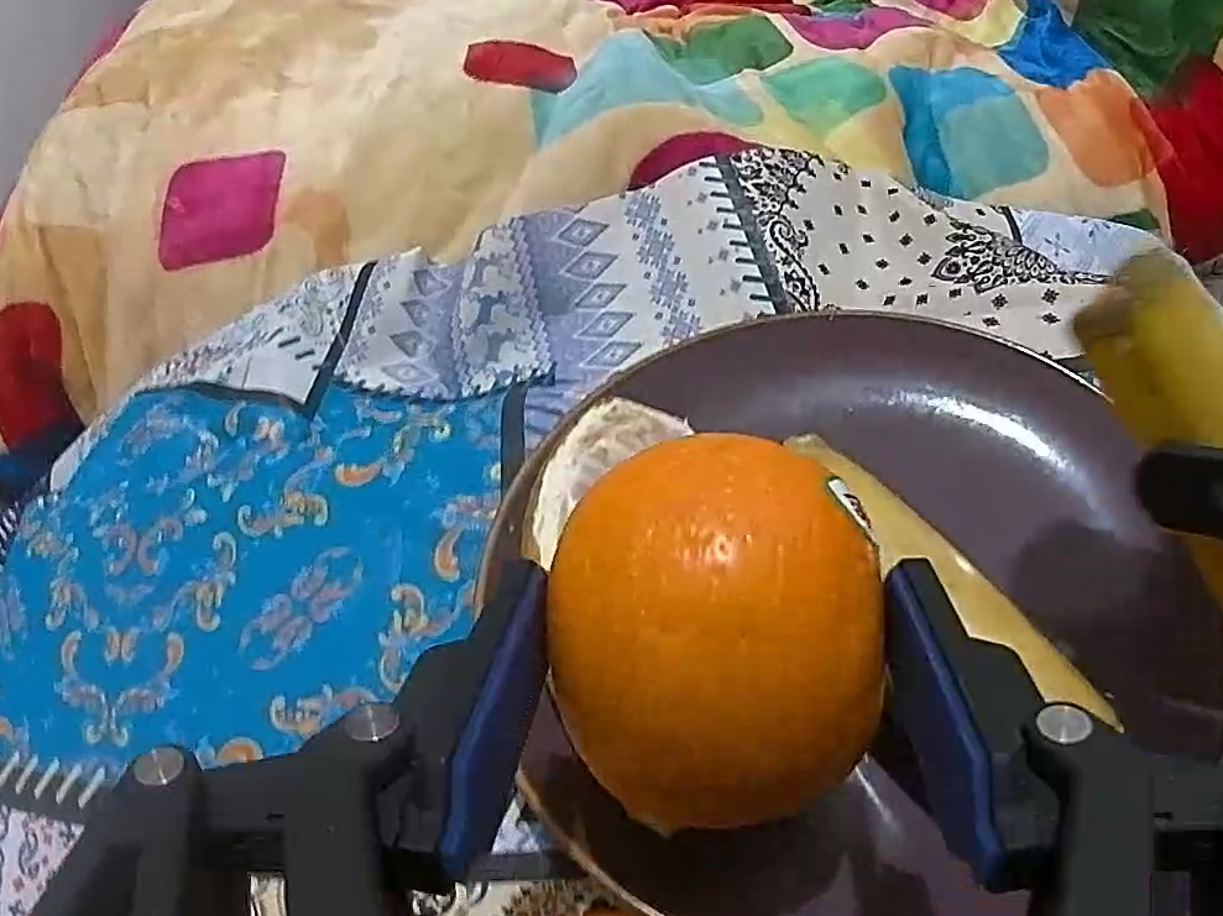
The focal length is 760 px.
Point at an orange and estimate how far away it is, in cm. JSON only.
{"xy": [715, 592], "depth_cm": 9.5}
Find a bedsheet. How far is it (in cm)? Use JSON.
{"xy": [288, 119], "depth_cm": 43.6}
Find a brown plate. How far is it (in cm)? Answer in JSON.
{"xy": [997, 441], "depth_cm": 22.1}
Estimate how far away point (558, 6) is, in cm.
62.8
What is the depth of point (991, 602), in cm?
14.9
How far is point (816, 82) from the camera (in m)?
0.509
